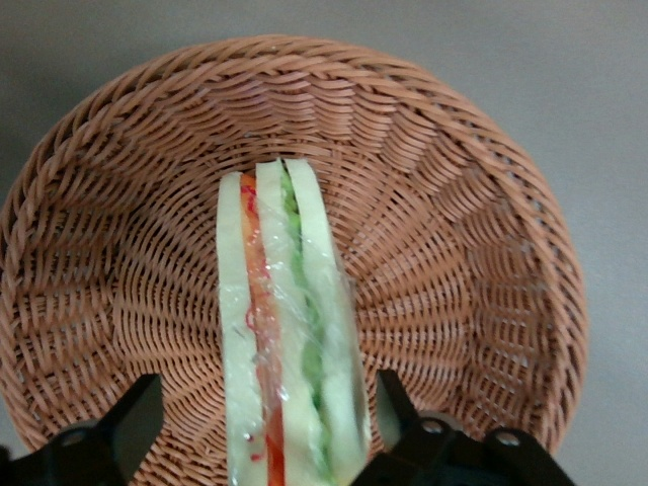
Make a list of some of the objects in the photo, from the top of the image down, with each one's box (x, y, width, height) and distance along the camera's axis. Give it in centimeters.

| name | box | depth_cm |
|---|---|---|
| brown wicker basket | [0, 35, 587, 450] | 21.8 |
| wrapped sandwich | [217, 160, 153, 326] | 12.8 |

